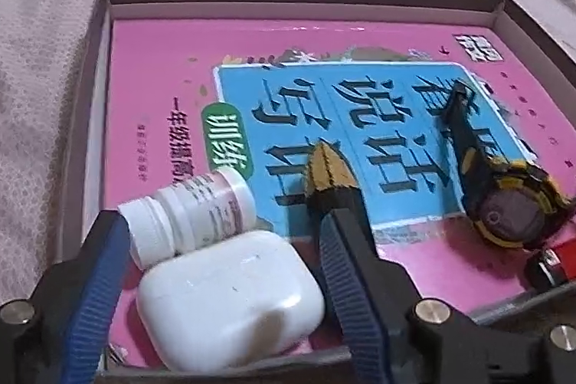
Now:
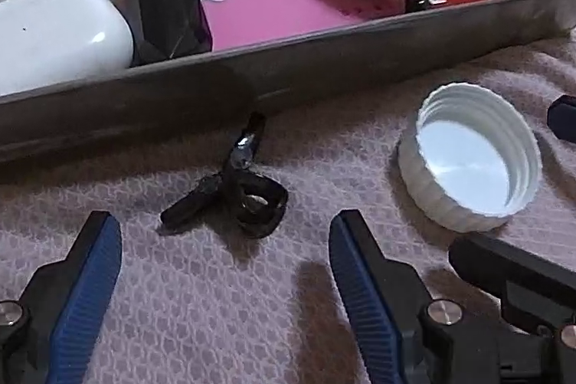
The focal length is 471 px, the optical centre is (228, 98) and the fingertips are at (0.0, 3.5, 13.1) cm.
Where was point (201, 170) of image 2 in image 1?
out of view
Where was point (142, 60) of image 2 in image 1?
[333, 323]
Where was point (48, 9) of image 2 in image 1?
[254, 271]
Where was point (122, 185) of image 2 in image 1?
out of view
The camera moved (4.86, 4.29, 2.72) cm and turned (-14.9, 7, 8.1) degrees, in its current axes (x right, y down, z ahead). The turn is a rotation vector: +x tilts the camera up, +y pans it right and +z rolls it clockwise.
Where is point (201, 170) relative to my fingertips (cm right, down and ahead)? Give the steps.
Match in image 1: out of view, so can't triangulate
Estimated depth ≈ 13.8 cm
Right of the camera = (x − centre x) × depth / focal length = (201 − 228) × 13.8 / 471 = -0.8 cm
Down from the camera = (y − centre y) × depth / focal length = (170 − 98) × 13.8 / 471 = 2.1 cm
Offset = (right, down, depth) − fingertips = (-0.8, 2.1, 13.8) − (0.0, 3.5, 13.1) = (-0.8, -1.4, 0.7) cm
Between the fingers? maybe
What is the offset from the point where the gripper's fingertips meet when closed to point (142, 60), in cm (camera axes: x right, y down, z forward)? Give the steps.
Match in image 1: (333, 323)
Lens distortion: too large to triangulate
Estimated depth ≈ 13.3 cm
Right of the camera = (x − centre x) × depth / focal length = (142 − 228) × 13.3 / 471 = -2.4 cm
Down from the camera = (y − centre y) × depth / focal length = (60 − 98) × 13.3 / 471 = -1.1 cm
Offset = (right, down, depth) − fingertips = (-2.4, -1.1, 13.3) − (0.0, 3.5, 13.1) = (-2.4, -4.6, 0.2) cm
Between the fingers? no
